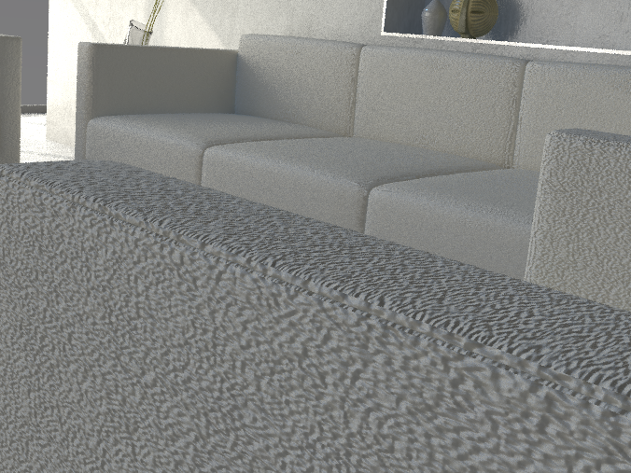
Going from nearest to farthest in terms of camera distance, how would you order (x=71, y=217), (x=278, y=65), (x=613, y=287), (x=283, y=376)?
(x=283, y=376) < (x=71, y=217) < (x=613, y=287) < (x=278, y=65)

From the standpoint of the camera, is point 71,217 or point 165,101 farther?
point 165,101

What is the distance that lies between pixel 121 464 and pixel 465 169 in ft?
5.88

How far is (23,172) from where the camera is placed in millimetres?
460

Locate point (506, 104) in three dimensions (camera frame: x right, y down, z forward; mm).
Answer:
(512, -354, 2226)

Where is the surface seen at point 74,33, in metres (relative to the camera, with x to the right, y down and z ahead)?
(-1.21, -1.02, 4.06)

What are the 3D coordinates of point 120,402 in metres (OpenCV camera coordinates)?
(-0.09, 0.08, 0.41)

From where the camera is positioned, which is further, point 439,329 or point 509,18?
point 509,18

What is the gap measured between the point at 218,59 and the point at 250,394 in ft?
8.67

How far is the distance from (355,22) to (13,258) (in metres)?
2.51

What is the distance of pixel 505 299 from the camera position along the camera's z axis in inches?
12.0

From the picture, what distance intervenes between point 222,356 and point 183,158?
6.32 feet

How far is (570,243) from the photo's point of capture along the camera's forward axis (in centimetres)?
94

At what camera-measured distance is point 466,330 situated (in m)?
0.27

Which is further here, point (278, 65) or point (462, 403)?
point (278, 65)

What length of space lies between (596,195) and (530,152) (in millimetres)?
1317

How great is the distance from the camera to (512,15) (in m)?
2.67

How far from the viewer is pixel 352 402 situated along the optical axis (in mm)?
300

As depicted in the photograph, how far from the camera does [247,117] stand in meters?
2.77

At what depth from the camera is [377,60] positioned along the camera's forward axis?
8.19 feet

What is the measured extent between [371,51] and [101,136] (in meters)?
0.86

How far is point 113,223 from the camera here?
1.29ft

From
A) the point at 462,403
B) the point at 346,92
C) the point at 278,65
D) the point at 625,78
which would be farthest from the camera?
the point at 278,65
